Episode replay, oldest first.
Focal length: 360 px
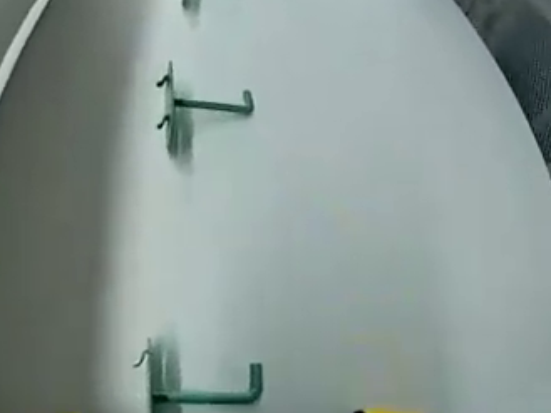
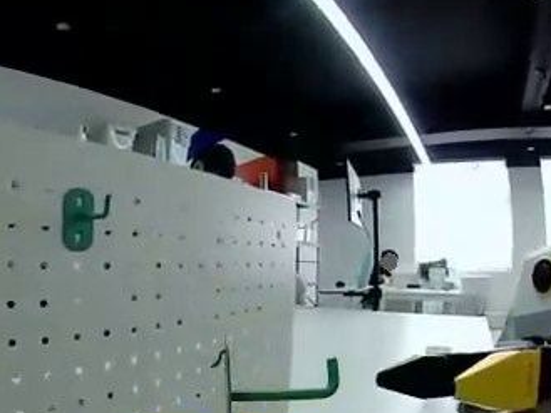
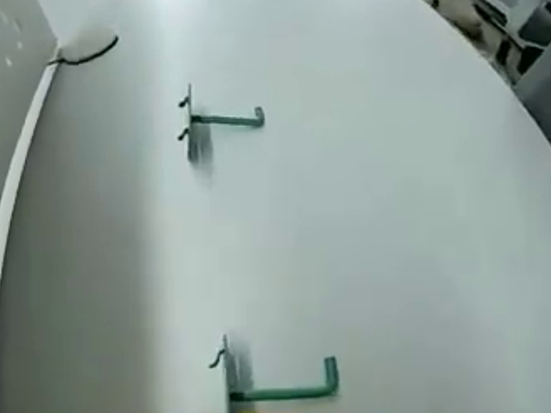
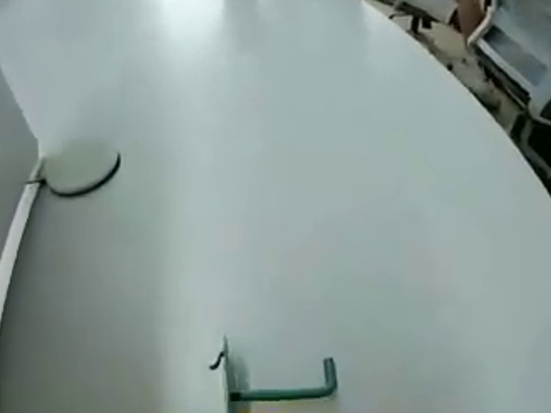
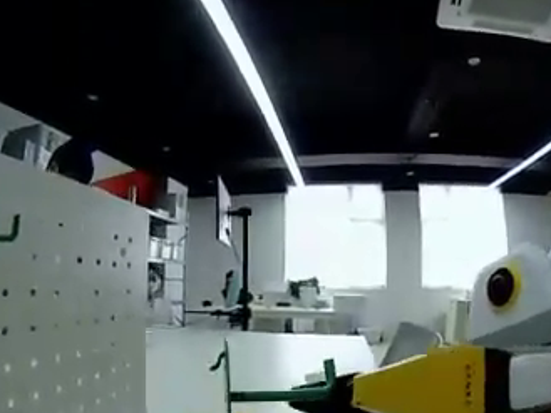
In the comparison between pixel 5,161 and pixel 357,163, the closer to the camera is pixel 5,161.
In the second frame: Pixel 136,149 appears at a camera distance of 279.7 centimetres.
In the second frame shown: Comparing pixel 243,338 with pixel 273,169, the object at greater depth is pixel 273,169.
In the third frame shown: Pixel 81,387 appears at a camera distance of 11.6 centimetres.
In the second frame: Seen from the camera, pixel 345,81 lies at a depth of 344.8 centimetres.
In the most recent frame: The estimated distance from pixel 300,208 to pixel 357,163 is 124.3 centimetres.
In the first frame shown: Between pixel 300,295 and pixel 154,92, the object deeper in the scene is pixel 154,92.
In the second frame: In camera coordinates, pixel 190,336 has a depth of 30.5 centimetres.
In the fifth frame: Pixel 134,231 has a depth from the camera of 34.2 centimetres.
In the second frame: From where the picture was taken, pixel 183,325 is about 29.8 centimetres away.
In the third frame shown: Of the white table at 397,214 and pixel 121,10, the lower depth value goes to the white table at 397,214.
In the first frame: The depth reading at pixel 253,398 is 11.5 centimetres.
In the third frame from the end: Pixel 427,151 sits 18.3 centimetres from the camera.
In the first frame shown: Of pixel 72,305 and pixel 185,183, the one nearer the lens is pixel 72,305.
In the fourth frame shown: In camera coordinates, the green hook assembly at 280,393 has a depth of 11.7 centimetres.
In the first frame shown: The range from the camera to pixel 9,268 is 12.0 centimetres.
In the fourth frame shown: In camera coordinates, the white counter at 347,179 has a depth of 19.8 centimetres.
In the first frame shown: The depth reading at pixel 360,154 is 16.7 centimetres.
